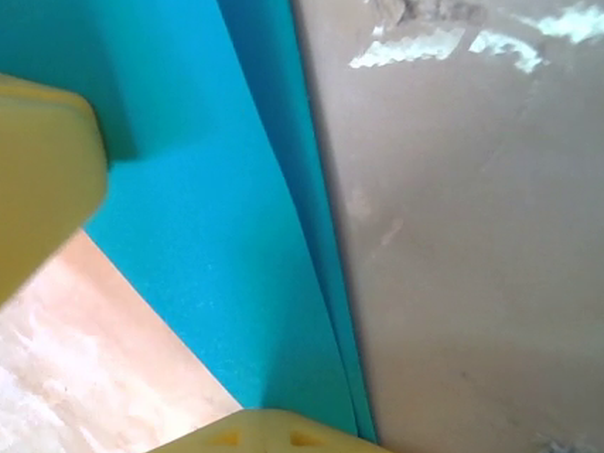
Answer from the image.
The paper @ (x=197, y=237) — depth (inches)? A rough figure will do.
around 3 inches
Please report the distance between the lens and pixel (x=154, y=244). Measure in inches. A rough figure will do.
around 4 inches
For this image, is the camera closer to pixel (x=140, y=360) or not, when compared with pixel (x=200, y=67)? (yes/no)
no
What is the depth value of pixel (x=324, y=140) (inches)? A rough figure will do.
around 3 inches
Depth of pixel (x=355, y=348) from the viewer (inches)? A rough figure will do.
around 3 inches
What is the distance between the camera and pixel (x=369, y=201) (inches)? A rough figure will do.
around 3 inches
What distance is pixel (x=140, y=329) from the camera at (inches)? A rough figure will do.
around 4 inches
What is the Euclidean distance between the paper @ (x=197, y=237) and pixel (x=324, y=140) (inches)? A rough figure will do.
around 1 inch
